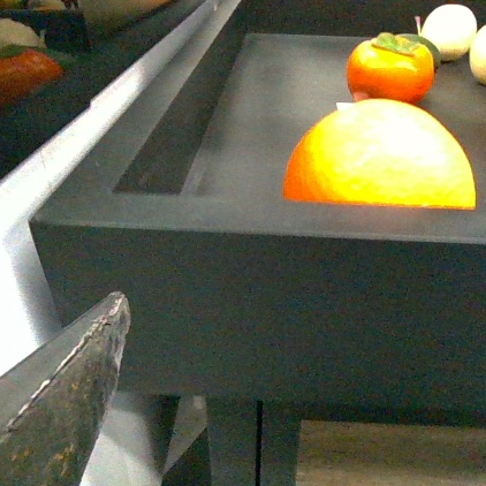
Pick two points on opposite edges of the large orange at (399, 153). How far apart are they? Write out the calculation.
Real size ≈ 8.0 cm
Edges: (294, 148), (467, 157)
Apparent size = √((467 − 294)² + (157 − 148)²) = 173 px
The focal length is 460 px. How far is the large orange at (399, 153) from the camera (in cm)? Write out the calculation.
Distance from the camera = focal length × real size ÷ apparent size = 460 × 8.0 ÷ 173 = 21.3 cm
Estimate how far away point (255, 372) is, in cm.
19.0
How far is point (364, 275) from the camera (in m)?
0.166
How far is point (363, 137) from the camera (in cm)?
20.2
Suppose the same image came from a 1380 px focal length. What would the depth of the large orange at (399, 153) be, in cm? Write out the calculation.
Distance from the camera = focal length × real size ÷ apparent size = 1380 × 8.0 ÷ 173 = 63.8 cm
